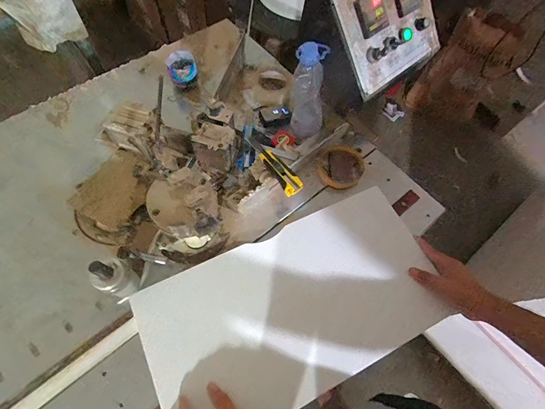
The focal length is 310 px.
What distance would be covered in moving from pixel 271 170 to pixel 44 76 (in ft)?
6.843

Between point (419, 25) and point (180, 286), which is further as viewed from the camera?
point (419, 25)

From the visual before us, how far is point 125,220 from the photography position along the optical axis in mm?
650

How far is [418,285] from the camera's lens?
2.010ft

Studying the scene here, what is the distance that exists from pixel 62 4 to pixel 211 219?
1073mm

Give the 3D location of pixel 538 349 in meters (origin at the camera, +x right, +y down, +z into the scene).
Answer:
(0.411, 0.224, 0.475)

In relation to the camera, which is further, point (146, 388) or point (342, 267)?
point (342, 267)

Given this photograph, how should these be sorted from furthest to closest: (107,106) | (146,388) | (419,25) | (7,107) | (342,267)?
1. (7,107)
2. (107,106)
3. (419,25)
4. (342,267)
5. (146,388)

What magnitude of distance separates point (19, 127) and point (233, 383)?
79.9 cm

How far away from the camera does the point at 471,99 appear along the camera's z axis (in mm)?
1846

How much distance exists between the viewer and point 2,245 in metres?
0.637

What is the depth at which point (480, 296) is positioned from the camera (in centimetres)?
56.4

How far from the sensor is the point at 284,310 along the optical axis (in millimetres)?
579

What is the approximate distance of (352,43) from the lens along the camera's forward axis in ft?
2.076

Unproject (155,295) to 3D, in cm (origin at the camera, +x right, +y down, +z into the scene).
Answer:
(-21.5, 16.6, 56.6)

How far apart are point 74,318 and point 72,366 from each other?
0.269 feet

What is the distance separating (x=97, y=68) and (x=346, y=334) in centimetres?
141.7

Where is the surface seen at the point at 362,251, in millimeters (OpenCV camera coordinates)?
(187, 98, 641)

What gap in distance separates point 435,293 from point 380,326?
0.415 ft

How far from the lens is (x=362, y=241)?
25.78 inches

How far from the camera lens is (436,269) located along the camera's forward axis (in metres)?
0.622

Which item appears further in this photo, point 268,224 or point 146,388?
point 268,224

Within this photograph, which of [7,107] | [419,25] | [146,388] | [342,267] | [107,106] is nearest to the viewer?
[146,388]
